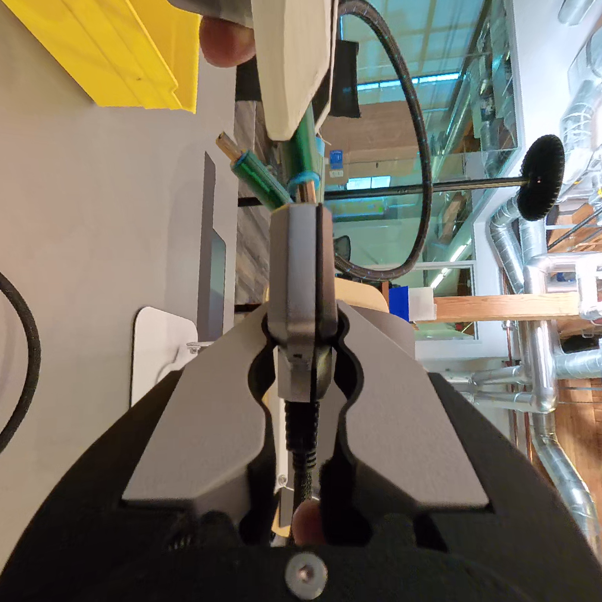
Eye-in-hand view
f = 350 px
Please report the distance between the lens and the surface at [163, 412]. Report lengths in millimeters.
about 79 millimeters

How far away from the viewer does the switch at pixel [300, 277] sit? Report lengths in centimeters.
about 9.5 centimeters

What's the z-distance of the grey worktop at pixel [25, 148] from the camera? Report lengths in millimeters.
about 302 millimeters

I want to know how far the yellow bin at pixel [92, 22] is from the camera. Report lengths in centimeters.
about 29.9 centimeters

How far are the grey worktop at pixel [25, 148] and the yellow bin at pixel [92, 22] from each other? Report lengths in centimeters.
about 11.1 centimeters

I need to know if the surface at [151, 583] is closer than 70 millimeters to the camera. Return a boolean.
true

